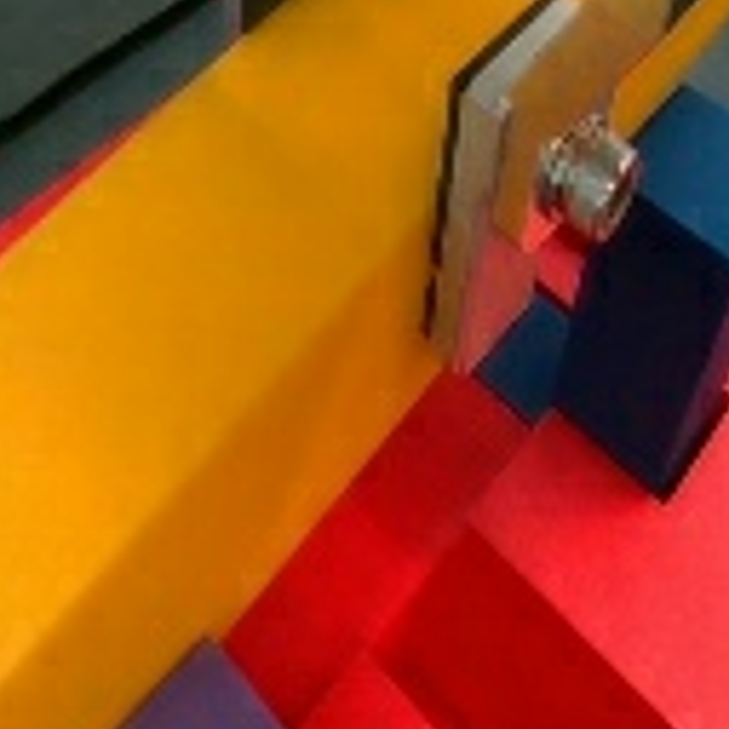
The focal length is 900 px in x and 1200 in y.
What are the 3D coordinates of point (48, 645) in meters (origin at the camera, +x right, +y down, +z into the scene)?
(-0.034, 0.023, 0.094)

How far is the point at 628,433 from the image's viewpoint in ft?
0.673

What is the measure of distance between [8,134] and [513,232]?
283mm

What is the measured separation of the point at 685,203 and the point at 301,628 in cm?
10.3

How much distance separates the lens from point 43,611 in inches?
3.65

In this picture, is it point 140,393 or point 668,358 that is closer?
point 140,393

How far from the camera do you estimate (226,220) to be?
117mm

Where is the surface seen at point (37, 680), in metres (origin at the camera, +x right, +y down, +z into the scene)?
(-0.035, 0.026, 0.094)

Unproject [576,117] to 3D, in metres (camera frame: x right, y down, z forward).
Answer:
(0.026, -0.022, 0.111)

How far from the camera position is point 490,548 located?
0.200 m

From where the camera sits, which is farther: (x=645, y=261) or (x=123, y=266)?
(x=645, y=261)

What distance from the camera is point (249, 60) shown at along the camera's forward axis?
13.1cm

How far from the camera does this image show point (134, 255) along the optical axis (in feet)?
0.375

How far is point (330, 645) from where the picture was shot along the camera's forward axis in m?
0.196

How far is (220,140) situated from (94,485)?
42 millimetres

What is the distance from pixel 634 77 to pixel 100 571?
110 millimetres

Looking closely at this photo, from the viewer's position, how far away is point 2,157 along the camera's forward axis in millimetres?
338

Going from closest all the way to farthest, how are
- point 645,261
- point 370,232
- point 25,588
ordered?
point 25,588, point 370,232, point 645,261

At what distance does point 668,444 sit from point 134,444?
0.434 ft

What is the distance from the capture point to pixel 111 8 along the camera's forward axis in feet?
1.188

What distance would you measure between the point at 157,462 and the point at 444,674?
144 mm

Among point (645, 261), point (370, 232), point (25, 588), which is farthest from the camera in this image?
point (645, 261)

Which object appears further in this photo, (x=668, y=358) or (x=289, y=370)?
(x=668, y=358)
